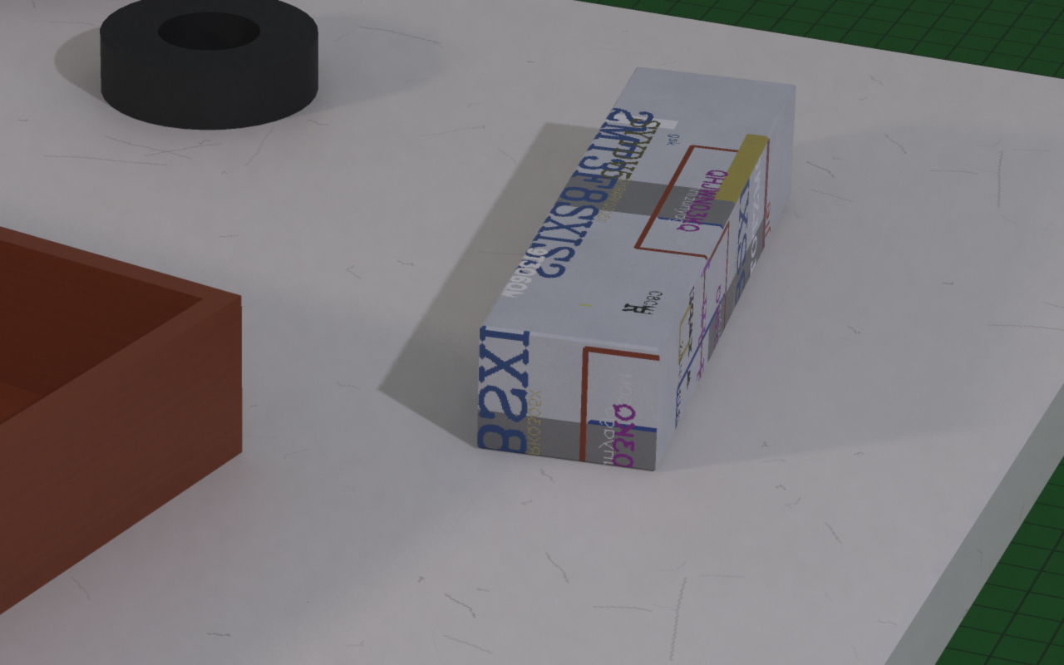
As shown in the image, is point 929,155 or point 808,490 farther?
point 929,155

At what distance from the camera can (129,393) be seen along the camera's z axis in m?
1.173

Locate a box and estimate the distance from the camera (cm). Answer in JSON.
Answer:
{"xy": [636, 270], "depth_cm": 125.1}

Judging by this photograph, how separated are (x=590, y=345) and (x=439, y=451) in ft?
0.173

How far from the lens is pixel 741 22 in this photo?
3517 mm

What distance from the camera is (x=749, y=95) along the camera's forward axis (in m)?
1.363

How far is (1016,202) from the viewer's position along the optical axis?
138.7 cm

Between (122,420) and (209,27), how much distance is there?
12.28 inches

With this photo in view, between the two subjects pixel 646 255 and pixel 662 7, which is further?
pixel 662 7

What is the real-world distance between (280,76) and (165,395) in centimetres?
25.6

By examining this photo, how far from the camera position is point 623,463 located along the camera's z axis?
122.4 centimetres

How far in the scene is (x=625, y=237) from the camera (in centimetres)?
127.0

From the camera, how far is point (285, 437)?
4.058 ft

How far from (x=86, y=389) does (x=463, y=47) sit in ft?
1.176

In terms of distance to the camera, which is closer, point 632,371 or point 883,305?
point 632,371

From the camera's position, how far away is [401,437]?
123.8 cm

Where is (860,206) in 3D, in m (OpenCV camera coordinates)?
(0.098, -0.038, 1.382)

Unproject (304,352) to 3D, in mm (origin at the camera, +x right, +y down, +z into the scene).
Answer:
(-63, 5, 1284)
